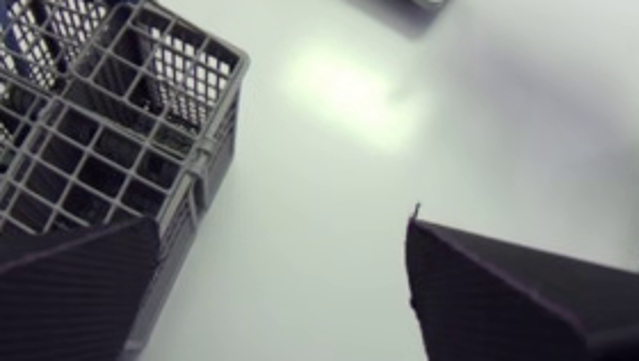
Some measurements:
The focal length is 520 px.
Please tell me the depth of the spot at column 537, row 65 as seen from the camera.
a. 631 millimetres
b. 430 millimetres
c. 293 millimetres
b

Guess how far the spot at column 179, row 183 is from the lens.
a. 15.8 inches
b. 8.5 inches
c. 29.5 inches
b

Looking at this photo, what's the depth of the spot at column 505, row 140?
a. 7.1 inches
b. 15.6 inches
b

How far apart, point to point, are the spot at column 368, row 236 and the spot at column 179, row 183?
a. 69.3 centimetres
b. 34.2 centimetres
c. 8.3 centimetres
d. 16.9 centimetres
d

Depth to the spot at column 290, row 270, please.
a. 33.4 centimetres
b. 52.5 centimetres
a

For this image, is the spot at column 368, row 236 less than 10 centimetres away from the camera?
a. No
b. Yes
a

